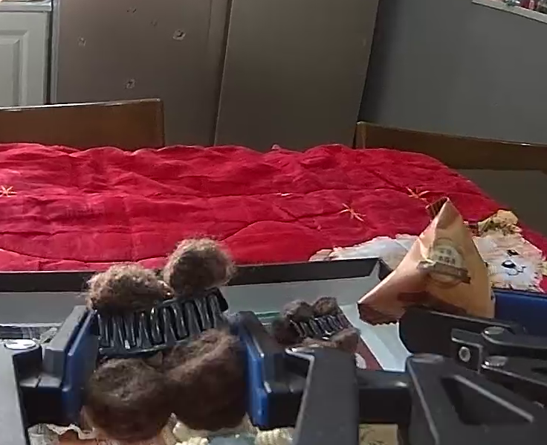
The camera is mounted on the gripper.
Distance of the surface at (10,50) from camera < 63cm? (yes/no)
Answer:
no
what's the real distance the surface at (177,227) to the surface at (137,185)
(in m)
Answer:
Roughly 0.086m.
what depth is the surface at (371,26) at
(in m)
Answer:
1.576m.
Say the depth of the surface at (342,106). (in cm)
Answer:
About 165.4cm.
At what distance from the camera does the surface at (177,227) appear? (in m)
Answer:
Its depth is about 0.481m.
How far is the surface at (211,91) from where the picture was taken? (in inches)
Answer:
About 57.8in.
